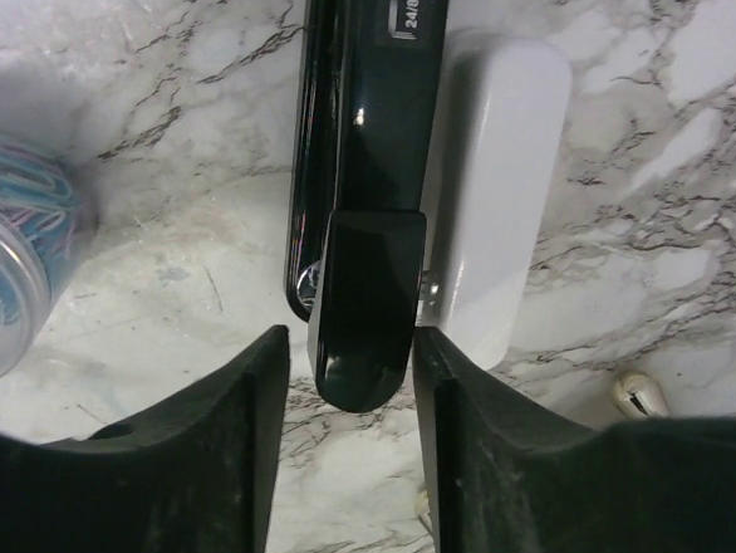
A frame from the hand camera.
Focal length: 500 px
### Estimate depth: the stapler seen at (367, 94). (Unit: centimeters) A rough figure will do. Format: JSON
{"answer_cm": 11}

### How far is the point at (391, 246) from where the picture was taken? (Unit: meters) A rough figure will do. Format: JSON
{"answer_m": 0.12}

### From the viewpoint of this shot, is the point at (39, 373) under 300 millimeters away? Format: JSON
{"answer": true}

